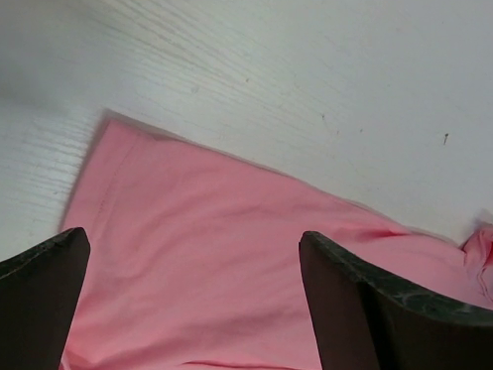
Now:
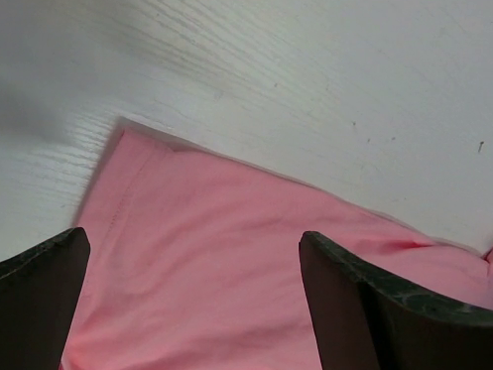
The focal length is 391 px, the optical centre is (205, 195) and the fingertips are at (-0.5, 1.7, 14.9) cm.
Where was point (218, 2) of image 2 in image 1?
[191, 5]
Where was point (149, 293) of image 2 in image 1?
[137, 277]
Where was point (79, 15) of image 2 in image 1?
[66, 17]
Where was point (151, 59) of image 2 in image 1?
[132, 56]
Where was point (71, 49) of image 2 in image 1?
[59, 47]
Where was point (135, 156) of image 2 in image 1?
[120, 144]
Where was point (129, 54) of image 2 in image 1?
[111, 51]
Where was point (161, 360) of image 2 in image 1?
[151, 346]
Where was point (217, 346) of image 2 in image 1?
[205, 334]
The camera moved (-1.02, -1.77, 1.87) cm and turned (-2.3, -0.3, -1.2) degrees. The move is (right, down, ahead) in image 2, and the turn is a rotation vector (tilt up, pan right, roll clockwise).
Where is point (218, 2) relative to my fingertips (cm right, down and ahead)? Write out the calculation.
In image 1: (191, 5)
Lens distortion: small
Without the rotation = (191, 5) rotated by (2.3, 0.3, 1.2) degrees = (197, -15)
Parallax in x = 197 - 218 = -21 px
Pixels from centre = 197 - 205 = -8 px
Depth = (focal length × move right - pixels from centre × move ahead) / parallax = (391 × (-1.02) - (-8) × 1.87) / (-21) = (-398.82 - (-14.96)) / (-21) = -383.86 / (-21) = 18.3 cm
Right of the camera = (x - centre x) × depth / focal length = (218 - 205) × 18.3 / 391 = 0.6 cm
Down from the camera = (y - centre y) × depth / focal length = (2 - 195) × 18.3 / 391 = -9.0 cm
Offset = (right, down, depth) - fingertips = (0.6, -9.0, 18.3) - (-0.5, 1.7, 14.9) = (1.1, -10.7, 3.4) cm
Would the fingertips close on that exact spot? no
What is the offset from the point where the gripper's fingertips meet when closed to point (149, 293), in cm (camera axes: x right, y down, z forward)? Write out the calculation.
In image 1: (137, 277)
Lens distortion: small
Without the rotation = (137, 277) rotated by (2.3, 0.3, 1.2) degrees = (138, 259)
Parallax in y = 259 - 293 = -34 px
Pixels from centre = 259 - 195 = 64 px
Depth = (focal length × move down - pixels from centre × move ahead) / parallax = (391 × (-1.77) - 64 × 1.87) / (-34) = (-692.07 - 119.68) / (-34) = -811.75 / (-34) = 23.9 cm
Right of the camera = (x - centre x) × depth / focal length = (149 - 205) × 23.9 / 391 = -3.4 cm
Down from the camera = (y - centre y) × depth / focal length = (293 - 195) × 23.9 / 391 = 6.0 cm
Offset = (right, down, depth) - fingertips = (-3.4, 6.0, 23.9) - (-0.5, 1.7, 14.9) = (-2.9, 4.3, 9.0) cm
Would the fingertips close on that exact spot? no
